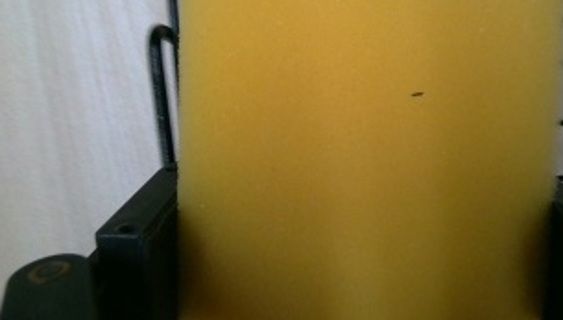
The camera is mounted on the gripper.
<question>Compute the depth of the spot at 237,285 in camera coordinates. Use metres.</question>
<answer>About 0.066m from the camera.</answer>
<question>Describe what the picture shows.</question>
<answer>A large yellow-orange block, possibly a sponge, with a small dark speck on it fills most of the view between black gripper parts, with a pale surface behind at the left.</answer>
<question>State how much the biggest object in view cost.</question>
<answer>can't tell from the photo</answer>
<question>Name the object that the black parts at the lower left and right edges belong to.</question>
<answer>a gripper</answer>
<question>Camera distance of the spot at 218,187, in metres?</question>
<answer>0.064m from the camera.</answer>
<question>If I drew a straight line from the spot at 394,319 to the sponge at 368,160, how long would it be, in metres?</question>
<answer>~0.026m</answer>
<question>Depth estimate for the sponge at 368,160, please. Use metres.</question>
<answer>0.061m.</answer>
